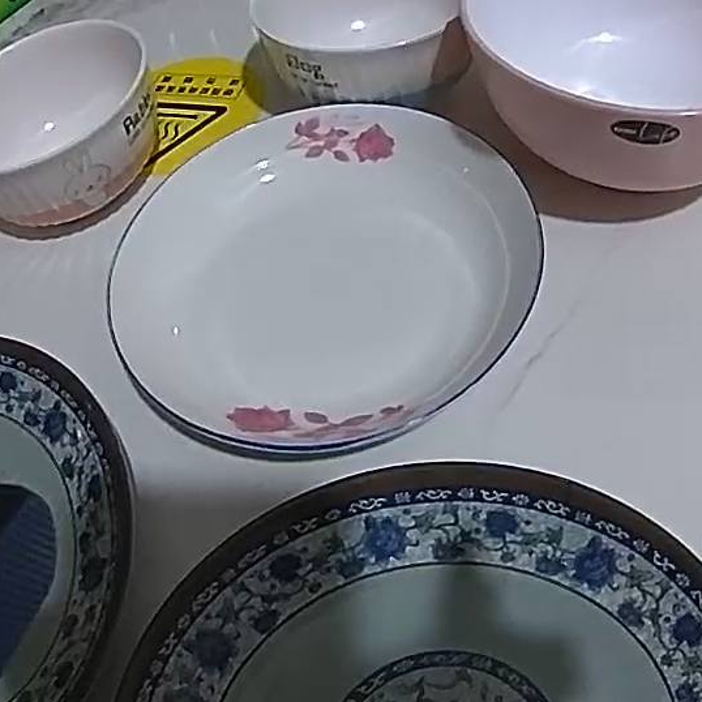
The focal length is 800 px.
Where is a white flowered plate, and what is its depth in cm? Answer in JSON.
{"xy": [330, 272], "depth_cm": 33.9}
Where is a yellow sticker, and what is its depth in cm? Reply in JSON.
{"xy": [200, 95], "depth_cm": 43.5}
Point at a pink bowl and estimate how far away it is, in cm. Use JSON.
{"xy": [642, 54], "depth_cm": 37.8}
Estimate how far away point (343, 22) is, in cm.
42.5
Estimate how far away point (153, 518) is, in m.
0.27
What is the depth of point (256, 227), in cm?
35.6
